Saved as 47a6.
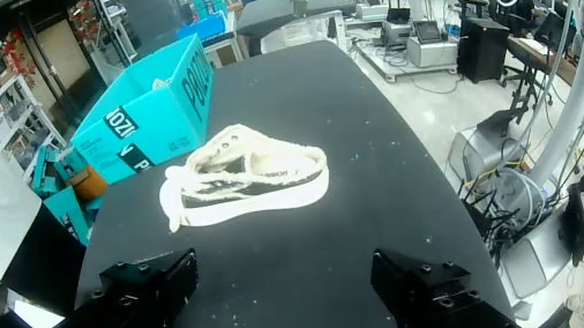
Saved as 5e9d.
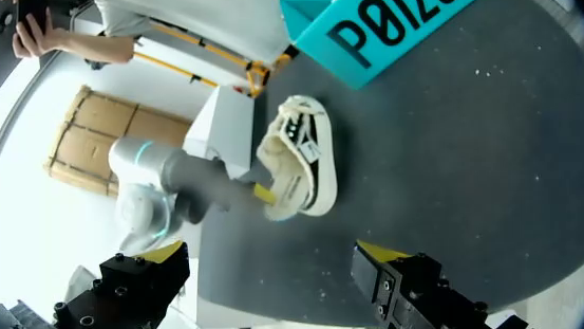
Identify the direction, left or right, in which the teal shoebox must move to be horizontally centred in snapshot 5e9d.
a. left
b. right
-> a. left
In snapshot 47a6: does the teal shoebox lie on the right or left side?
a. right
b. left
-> b. left
